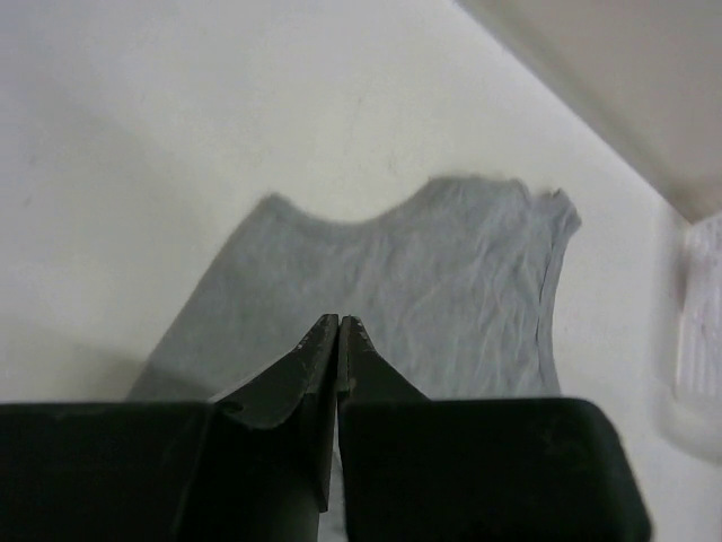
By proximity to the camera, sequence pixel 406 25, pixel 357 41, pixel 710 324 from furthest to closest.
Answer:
pixel 710 324 > pixel 406 25 > pixel 357 41

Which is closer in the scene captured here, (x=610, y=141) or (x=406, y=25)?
(x=406, y=25)

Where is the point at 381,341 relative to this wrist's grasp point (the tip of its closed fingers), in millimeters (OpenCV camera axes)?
(28, 35, 205)

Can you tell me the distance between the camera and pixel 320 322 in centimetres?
13.5

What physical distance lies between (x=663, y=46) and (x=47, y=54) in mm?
561

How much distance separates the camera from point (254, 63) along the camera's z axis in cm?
32.5

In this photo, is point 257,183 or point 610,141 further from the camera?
point 610,141

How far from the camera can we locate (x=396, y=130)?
389 millimetres

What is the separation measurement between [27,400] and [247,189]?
0.594 feet

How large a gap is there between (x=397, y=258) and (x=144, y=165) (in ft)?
0.664

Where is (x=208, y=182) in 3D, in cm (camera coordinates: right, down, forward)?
(-9.8, -6.4, 29.8)

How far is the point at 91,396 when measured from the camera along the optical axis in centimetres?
25.0

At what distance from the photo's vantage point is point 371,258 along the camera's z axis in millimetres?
359

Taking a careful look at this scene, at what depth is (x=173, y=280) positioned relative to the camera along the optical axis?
0.279 meters

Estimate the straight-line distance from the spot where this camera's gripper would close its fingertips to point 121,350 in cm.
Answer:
17.5

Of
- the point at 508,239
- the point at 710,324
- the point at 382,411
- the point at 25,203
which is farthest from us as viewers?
the point at 710,324

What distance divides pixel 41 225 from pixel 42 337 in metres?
0.063

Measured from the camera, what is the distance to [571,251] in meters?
0.503

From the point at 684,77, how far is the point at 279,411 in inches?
24.26

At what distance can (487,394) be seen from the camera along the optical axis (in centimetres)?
40.8

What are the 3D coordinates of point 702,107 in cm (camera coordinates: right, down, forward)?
(41.4, -20.1, 51.6)

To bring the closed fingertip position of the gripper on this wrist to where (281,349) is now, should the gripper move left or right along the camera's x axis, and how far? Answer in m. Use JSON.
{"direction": "left", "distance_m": 0.045}

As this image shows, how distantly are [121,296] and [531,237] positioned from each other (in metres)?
0.393

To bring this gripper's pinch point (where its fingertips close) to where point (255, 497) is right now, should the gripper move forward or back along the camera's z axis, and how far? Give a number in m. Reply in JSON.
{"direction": "back", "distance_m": 0.103}

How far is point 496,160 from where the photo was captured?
0.453m

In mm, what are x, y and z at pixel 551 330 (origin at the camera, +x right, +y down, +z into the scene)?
(212, 56, 467)
